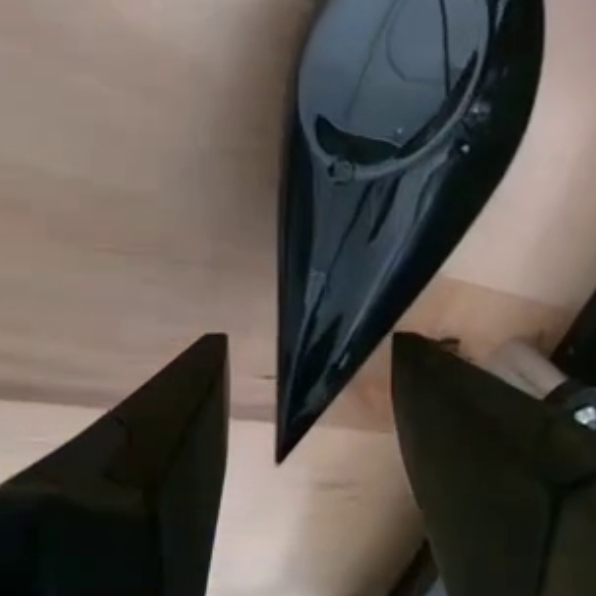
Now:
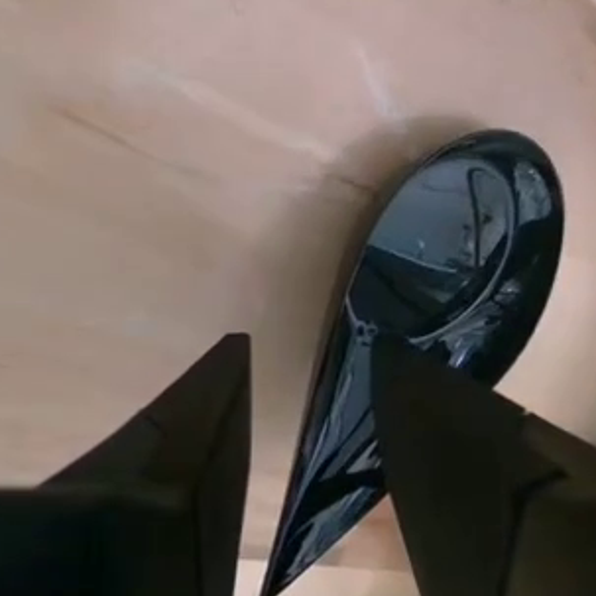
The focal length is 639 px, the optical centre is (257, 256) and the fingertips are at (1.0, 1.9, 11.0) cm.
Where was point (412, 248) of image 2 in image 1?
[365, 62]
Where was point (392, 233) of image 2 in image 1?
[338, 42]
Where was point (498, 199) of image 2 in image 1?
out of view
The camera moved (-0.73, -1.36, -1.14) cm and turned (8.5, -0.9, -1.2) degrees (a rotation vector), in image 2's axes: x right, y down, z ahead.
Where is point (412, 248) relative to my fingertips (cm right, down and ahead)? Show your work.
Match in image 1: (365, 62)
Lens distortion: small
With the camera's turn undone = (365, 62) rotated by (-8.5, 0.9, 1.2) degrees = (375, 164)
Shift in y = 164 - 248 = -84 px
Pixels from centre = 164 - 256 = -92 px
Depth = (focal length · move down - pixels from centre · move ahead) / shift = (639 · (-1.36) - (-92) · (-1.14)) / (-84) = (-869.04 - 104.88) / (-84) = -973.92 / (-84) = 11.6 cm
Right of the camera = (x - centre x) · depth / focal length = (412 - 257) · 11.6 / 639 = 2.8 cm
Down from the camera = (y - centre y) · depth / focal length = (248 - 256) · 11.6 / 639 = -0.1 cm
Offset = (right, down, depth) - fingertips = (2.8, -0.1, 11.6) - (1.0, 1.9, 11.0) = (1.8, -2.0, 0.6) cm
Between the fingers? maybe
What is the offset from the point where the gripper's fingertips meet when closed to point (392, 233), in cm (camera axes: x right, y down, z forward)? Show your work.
Match in image 1: (338, 42)
Lens distortion: small
With the camera's turn undone = (338, 42) rotated by (-8.5, 0.9, 1.2) degrees = (348, 145)
Shift in y = 145 - 233 = -88 px
Pixels from centre = 145 - 256 = -111 px
Depth = (focal length · move down - pixels from centre · move ahead) / shift = (639 · (-1.36) - (-111) · (-1.14)) / (-88) = (-869.04 - 126.54) / (-88) = -995.58 / (-88) = 11.3 cm
Right of the camera = (x - centre x) · depth / focal length = (392 - 257) · 11.3 / 639 = 2.4 cm
Down from the camera = (y - centre y) · depth / focal length = (233 - 256) · 11.3 / 639 = -0.4 cm
Offset = (right, down, depth) - fingertips = (2.4, -0.4, 11.3) - (1.0, 1.9, 11.0) = (1.4, -2.3, 0.3) cm
Between the fingers? no
